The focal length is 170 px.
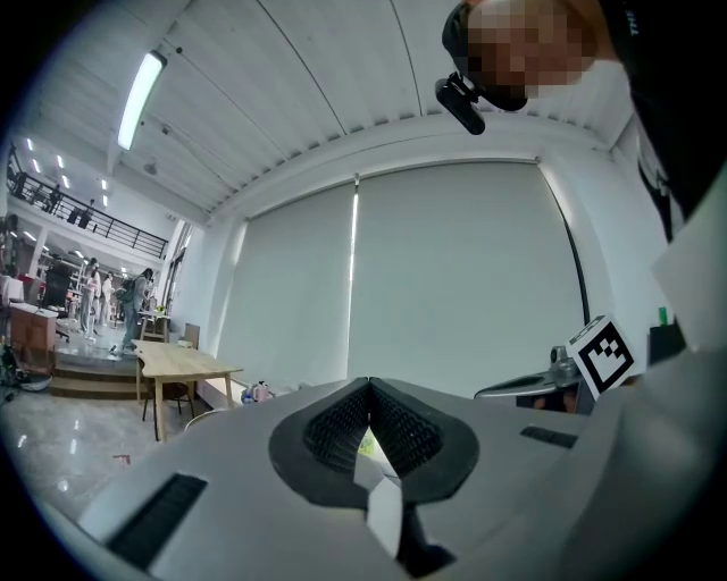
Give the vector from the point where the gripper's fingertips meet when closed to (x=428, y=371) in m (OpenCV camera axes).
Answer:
(0.374, 0.431, 0.866)

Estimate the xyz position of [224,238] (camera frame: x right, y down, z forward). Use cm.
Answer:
(-190.2, -73.2, 185.9)

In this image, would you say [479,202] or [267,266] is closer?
[479,202]

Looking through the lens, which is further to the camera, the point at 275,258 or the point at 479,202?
the point at 275,258

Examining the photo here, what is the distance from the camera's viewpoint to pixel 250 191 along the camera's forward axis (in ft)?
5.683

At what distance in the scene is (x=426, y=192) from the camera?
123.0 centimetres

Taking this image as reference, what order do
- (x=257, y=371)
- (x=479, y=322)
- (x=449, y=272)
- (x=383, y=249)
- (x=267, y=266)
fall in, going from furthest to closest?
1. (x=267, y=266)
2. (x=257, y=371)
3. (x=383, y=249)
4. (x=449, y=272)
5. (x=479, y=322)

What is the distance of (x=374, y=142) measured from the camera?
1224mm

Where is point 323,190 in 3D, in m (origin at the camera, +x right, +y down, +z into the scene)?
(-0.458, -1.090, 1.623)

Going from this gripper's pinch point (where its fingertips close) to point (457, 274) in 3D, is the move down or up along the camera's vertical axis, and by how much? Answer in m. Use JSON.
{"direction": "up", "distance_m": 0.179}

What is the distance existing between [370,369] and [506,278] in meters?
1.065

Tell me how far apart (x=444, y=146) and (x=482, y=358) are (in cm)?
164.8

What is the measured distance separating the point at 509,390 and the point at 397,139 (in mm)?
1768

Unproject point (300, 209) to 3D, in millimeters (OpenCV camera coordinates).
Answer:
(-719, -915, 1692)

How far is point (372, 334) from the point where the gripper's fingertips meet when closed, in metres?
1.058

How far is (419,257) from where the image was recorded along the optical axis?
1145mm

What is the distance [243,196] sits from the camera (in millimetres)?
1794

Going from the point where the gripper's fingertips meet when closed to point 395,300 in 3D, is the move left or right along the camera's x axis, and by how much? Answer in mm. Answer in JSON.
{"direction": "right", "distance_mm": 186}

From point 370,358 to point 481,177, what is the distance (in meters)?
1.653

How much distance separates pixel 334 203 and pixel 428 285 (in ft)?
3.850

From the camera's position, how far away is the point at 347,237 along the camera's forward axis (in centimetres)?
139.2

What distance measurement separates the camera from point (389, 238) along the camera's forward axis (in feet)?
4.109

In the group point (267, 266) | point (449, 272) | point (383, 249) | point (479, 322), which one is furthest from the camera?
point (267, 266)

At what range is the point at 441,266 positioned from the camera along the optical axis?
3.551 feet

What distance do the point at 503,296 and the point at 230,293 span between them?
2.751 m

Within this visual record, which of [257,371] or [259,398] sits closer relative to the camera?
[259,398]

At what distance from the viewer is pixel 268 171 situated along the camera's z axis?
165.5 cm
